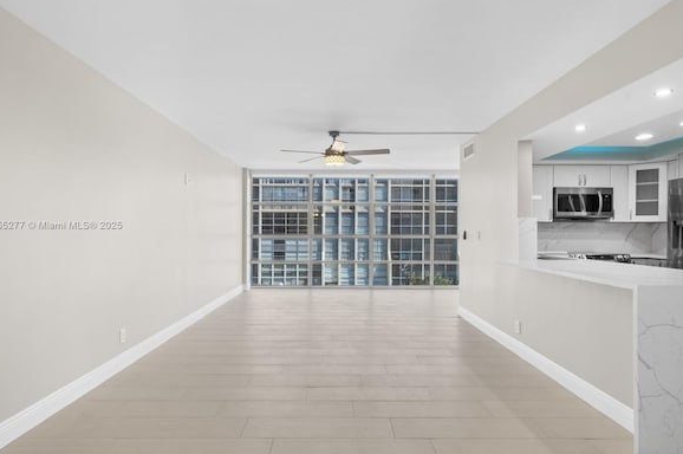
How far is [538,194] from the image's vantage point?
609 cm

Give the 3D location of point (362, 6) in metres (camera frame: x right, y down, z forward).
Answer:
(0.12, -1.27, 2.53)

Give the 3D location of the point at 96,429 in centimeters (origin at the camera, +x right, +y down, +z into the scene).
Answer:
(-159, 132, 289)

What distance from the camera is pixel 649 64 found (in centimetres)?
259

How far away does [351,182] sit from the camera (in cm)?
988

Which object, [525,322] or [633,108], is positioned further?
[525,322]

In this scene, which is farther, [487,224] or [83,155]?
[487,224]

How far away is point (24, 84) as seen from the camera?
2.81 metres

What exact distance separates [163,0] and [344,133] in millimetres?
3347

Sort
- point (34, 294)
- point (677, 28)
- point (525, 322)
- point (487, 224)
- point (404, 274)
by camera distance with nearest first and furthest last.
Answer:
point (677, 28) → point (34, 294) → point (525, 322) → point (487, 224) → point (404, 274)

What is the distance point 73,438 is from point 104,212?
181 cm

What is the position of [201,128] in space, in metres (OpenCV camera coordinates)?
(-1.78, -1.26, 5.62)

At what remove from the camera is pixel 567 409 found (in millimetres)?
3166

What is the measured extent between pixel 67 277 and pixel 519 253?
4072 mm

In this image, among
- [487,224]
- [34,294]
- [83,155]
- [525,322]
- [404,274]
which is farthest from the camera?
[404,274]

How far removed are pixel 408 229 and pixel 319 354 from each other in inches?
221

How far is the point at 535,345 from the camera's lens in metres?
4.19

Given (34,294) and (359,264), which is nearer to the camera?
(34,294)

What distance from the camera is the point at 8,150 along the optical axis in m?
2.69

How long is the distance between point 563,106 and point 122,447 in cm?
400

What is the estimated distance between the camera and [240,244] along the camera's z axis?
924cm

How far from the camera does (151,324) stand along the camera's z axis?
15.7 feet

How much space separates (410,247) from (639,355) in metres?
7.33
